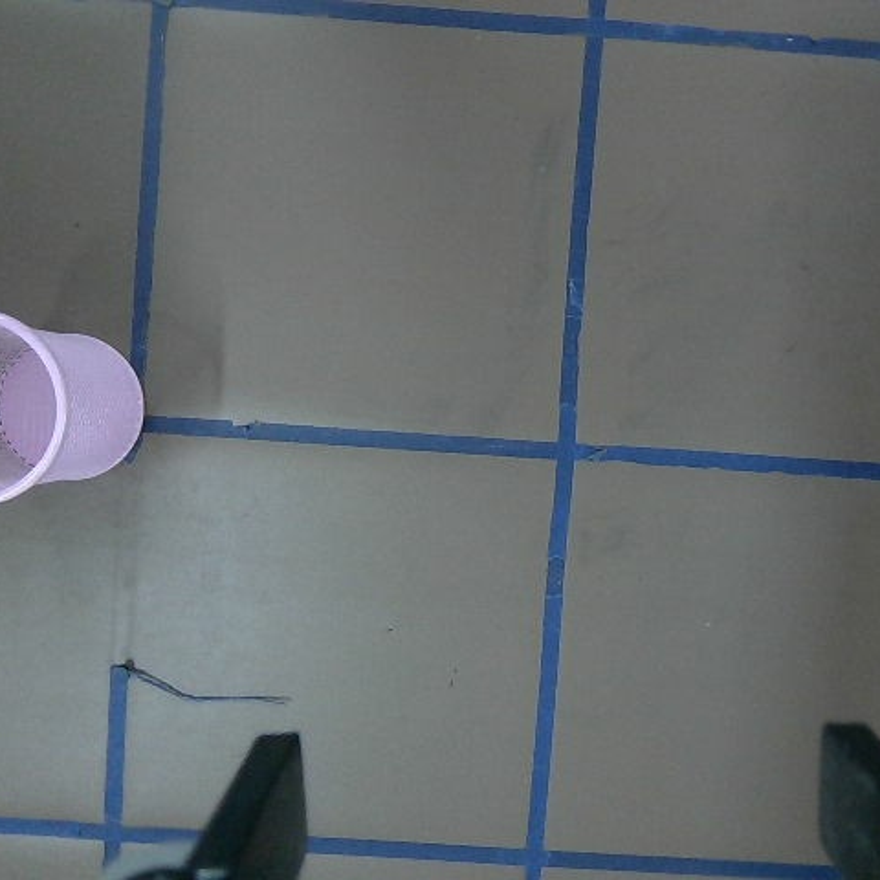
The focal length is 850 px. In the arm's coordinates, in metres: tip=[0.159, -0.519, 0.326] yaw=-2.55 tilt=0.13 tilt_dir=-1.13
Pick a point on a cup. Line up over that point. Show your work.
Cup: at (13, 407)
Going straight down, the gripper lands at: (505, 552)
Offset right in the picture ≈ -0.274 m
Offset up in the picture ≈ 0.088 m
Picture right, in the arm's axes = (cos(yaw), sin(yaw)) = (cos(-2.55), sin(-2.55)) = (-0.830, -0.558)
Picture up, in the arm's axes = (-sin(yaw), cos(yaw)) = (0.558, -0.830)
Move = offset right * picture right + offset up * picture up = -0.274 * (-0.830, -0.558) + 0.088 * (0.558, -0.830) = (0.277, 0.080) m
New position = tip + move = (0.159, -0.519) + (0.277, 0.080) = (0.436, -0.439) m
Length of the move = sqrt(0.277^2 + 0.080^2) = 0.288 m
Lined up before moving (within 0.02 m)? 0.288 >= 0.02, so no
